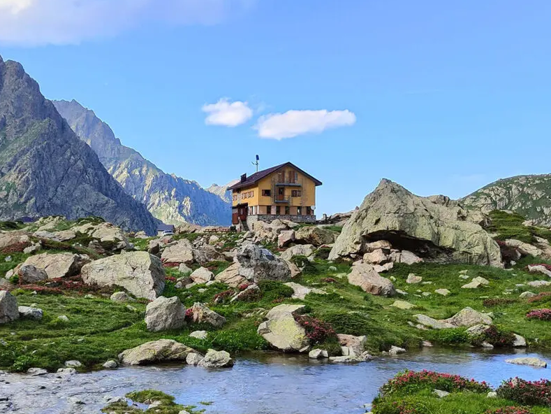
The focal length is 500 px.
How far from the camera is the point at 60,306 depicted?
112 feet

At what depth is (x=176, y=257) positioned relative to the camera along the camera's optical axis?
202 feet

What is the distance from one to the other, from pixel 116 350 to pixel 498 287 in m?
37.5

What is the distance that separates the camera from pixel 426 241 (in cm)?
6017

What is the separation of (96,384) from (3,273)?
28308 mm

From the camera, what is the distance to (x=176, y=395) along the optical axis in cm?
2124

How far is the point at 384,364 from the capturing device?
94.5 feet

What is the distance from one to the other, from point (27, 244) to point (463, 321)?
136 ft

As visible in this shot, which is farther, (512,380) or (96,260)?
(96,260)

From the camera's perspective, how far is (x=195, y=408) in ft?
64.9

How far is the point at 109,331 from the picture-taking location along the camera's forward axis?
30963 millimetres

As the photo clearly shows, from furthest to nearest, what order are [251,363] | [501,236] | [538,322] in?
[501,236] → [538,322] → [251,363]

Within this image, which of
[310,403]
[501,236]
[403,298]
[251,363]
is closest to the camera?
[310,403]

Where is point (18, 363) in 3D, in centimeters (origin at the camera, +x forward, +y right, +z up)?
(2342, -1263, -777)

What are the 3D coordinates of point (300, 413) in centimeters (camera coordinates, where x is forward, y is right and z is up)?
(2009, 83, -787)

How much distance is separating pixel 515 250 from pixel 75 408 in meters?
57.3

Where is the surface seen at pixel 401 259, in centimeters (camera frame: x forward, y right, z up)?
(5924, 1350, -568)

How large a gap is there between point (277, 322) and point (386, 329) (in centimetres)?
737

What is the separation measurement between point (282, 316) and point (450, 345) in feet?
35.1

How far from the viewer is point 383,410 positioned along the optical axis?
19.5 meters

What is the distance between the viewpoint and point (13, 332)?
90.6 feet

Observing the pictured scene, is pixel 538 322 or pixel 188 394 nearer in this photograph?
pixel 188 394

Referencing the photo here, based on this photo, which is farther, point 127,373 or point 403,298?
point 403,298
